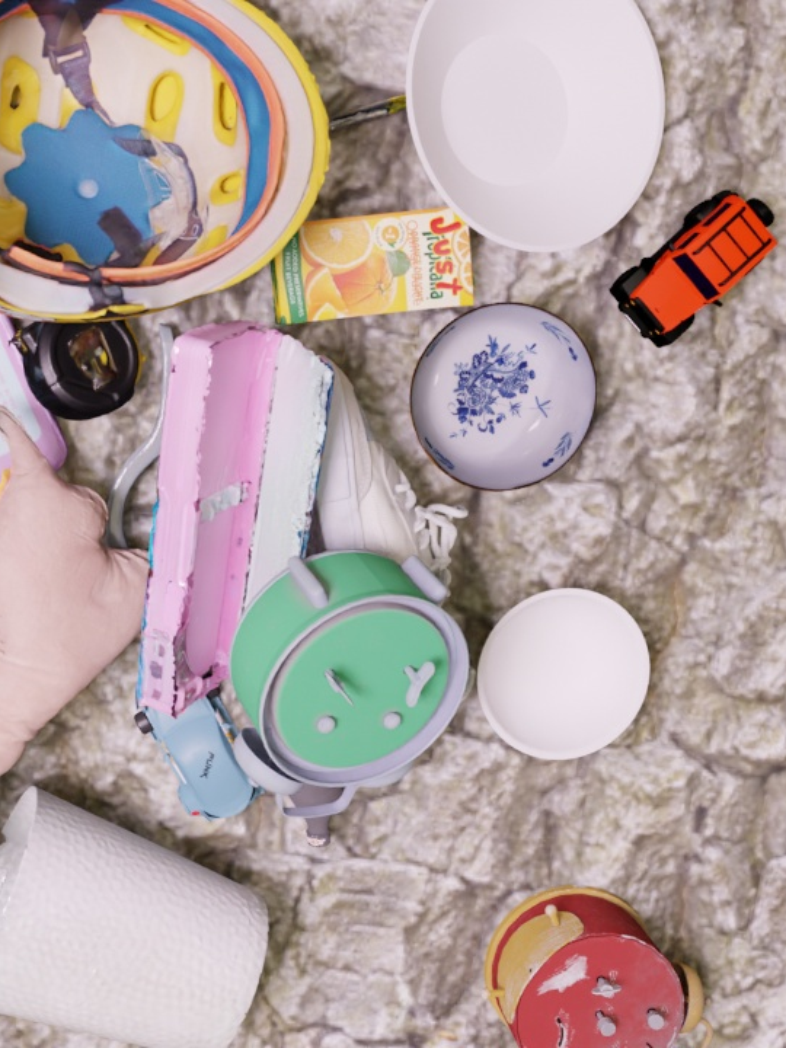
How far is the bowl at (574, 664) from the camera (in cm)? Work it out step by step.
Edge pixels: (476, 673), (650, 673)
True span ≈ 11.0 cm
Apparent span = 650 - 476 = 174 px
Focal length ≈ 1340 px
Distance from the camera = focal length × true span / apparent span = 1340 × 11.0 / 174 = 84.7 cm
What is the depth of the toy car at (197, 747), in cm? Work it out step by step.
Edge pixels: (148, 706), (210, 819)
True span ≈ 8.2 cm
Apparent span = √((210 - 148)² + (819 - 706)²) = 129 px
Distance from the camera = focal length × true span / apparent span = 1340 × 8.2 / 129 = 85.2 cm
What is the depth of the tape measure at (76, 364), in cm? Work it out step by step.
Edge pixels: (22, 364), (142, 364)
True span ≈ 7.1 cm
Apparent span = 142 - 22 = 120 px
Distance from the camera = focal length × true span / apparent span = 1340 × 7.1 / 120 = 79.3 cm
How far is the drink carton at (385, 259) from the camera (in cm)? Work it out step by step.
Edge pixels: (274, 275), (471, 254)
True span ≈ 11.9 cm
Apparent span = √((471 - 274)² + (275 - 254)²) = 198 px
Distance from the camera = focal length × true span / apparent span = 1340 × 11.9 / 198 = 80.5 cm
